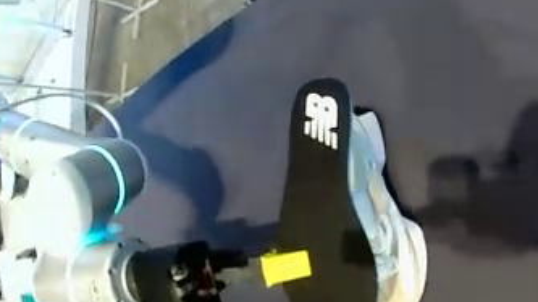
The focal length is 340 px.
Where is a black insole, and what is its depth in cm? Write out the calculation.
Pixel: (333, 301)
Endpoints: (278, 225), (354, 214)
Size in the image = √((354 - 278)² + (225 - 214)²) = 77 px
Physical size ≈ 7.0 cm
Depth = focal length × physical size / size in the image = 340 × 7.0 / 77 = 30.9 cm
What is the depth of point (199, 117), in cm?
62.4
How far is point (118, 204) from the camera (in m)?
0.39
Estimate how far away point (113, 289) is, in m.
0.30
